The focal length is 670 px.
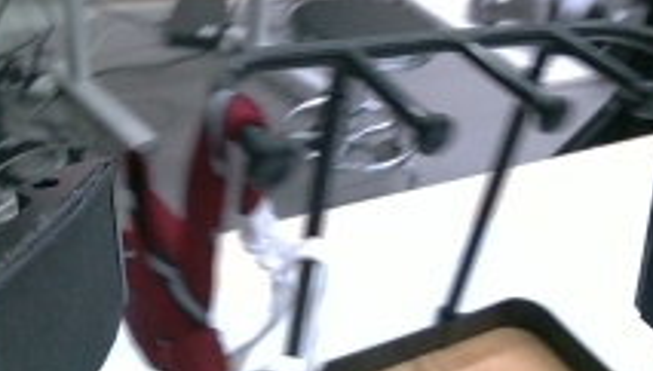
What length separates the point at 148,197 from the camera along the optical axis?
20.2cm

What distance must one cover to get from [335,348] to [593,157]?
0.351 meters

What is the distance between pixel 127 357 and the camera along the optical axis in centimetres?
33.4

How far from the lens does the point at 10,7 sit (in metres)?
2.313

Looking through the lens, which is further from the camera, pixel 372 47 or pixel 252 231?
pixel 372 47

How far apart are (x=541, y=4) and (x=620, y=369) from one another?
226.7 centimetres

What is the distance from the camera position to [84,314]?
3.41 inches

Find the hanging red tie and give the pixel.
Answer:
(176, 320)

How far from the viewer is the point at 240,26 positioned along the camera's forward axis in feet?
7.422

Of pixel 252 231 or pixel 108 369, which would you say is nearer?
pixel 252 231

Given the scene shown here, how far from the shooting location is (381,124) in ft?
5.434

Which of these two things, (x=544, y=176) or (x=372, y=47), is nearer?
(x=372, y=47)

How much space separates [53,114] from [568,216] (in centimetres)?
152.7

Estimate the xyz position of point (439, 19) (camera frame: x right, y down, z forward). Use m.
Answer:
(0.442, -0.650, 2.589)

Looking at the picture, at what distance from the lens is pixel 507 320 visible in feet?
1.194

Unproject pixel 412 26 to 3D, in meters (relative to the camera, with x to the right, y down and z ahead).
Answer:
(0.179, -0.336, 1.388)

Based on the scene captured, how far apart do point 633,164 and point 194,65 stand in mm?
1669

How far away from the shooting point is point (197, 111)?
1827 millimetres
